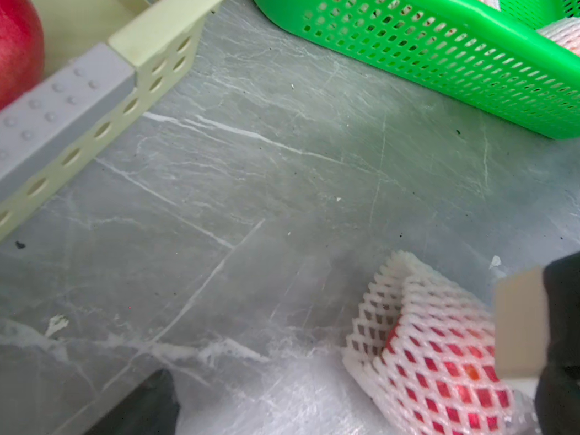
By what amount is the point at (x=341, y=180) deeper than the point at (x=2, y=261)? (in millimeters) No need to be exact.
That's about 54 mm.
For the point at (x=559, y=9) and the point at (x=161, y=104), which is farther from the camera?
The point at (x=559, y=9), by depth.
camera to the point at (x=181, y=347) distance pls
(in millimeters) No need to be exact.
Depth: 179 mm.
Camera distance of the point at (x=388, y=431)? (in millimeters) No need to be exact.
It's 199 mm away.
